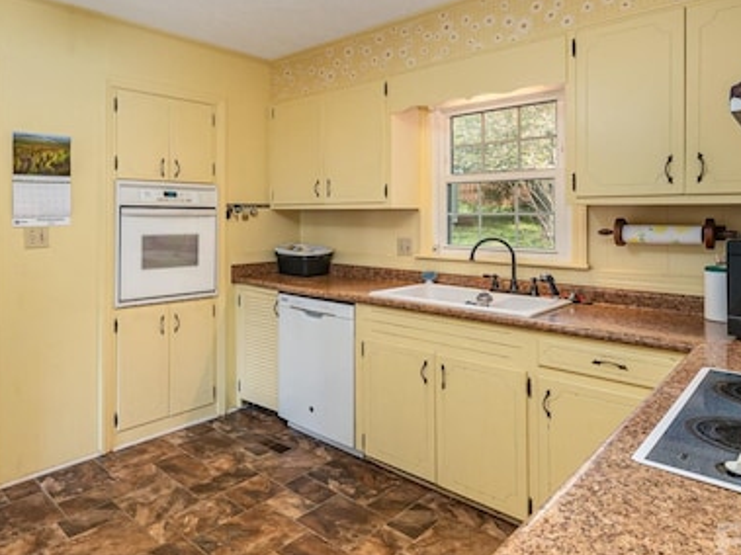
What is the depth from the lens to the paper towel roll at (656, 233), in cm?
221.7
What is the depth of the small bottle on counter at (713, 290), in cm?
199.6
